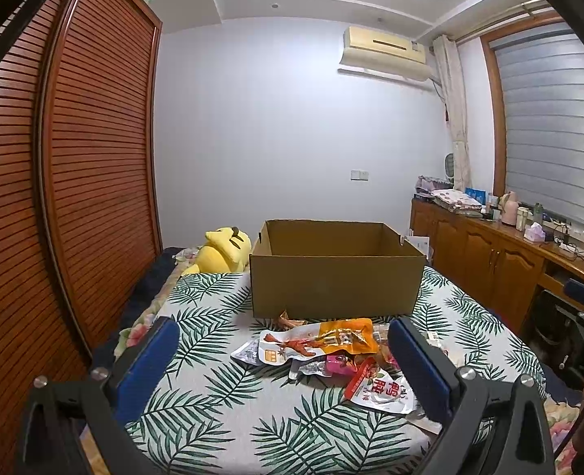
Question: Pick the nearer of the slatted wooden wardrobe at <83, 181> and the open cardboard box at <335, 278>.
Answer: The open cardboard box

Question: Say the depth of the wooden counter at <498, 258>.
Answer: Around 117.7 centimeters

Question: How much depth separates the red-and-white packet at <380, 392> from the orange-and-white packet at <319, 339>?
Answer: Around 7.1 centimeters

Question: Tell me the distance from the viewpoint to the yellow plush toy at <224, 252>.
Answer: Around 105.2 centimeters

Question: If I'm looking through this camera, how far away is pixel <133, 134>?
Answer: Around 89.6 centimeters

Question: Estimate, in the real 3D scene, the distance from the orange-and-white packet at <319, 339> to the leaf-patterned cloth at <213, 405>.
Answer: Around 16.5 centimeters

Question: Checking: how far is pixel <332, 64> from my camera right now?
Answer: Around 186.8 centimeters

